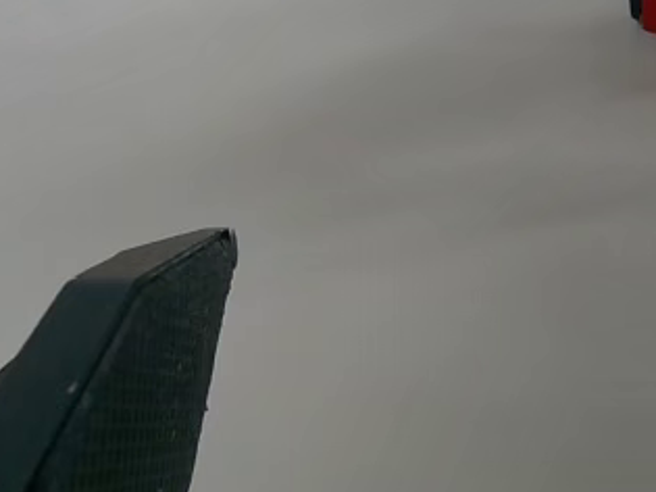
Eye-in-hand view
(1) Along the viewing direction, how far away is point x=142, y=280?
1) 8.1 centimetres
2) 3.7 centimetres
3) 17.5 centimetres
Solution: 1
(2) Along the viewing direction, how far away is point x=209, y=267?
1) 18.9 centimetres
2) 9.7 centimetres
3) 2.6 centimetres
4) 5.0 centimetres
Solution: 2
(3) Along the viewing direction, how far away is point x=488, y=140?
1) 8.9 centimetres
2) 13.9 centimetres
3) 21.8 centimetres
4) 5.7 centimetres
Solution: 3
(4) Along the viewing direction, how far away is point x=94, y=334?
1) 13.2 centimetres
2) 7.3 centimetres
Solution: 2
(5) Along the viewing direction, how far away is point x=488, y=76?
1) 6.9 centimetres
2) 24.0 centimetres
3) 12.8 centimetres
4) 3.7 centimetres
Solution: 2
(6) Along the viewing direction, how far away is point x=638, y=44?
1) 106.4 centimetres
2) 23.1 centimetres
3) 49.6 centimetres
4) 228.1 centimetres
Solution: 2
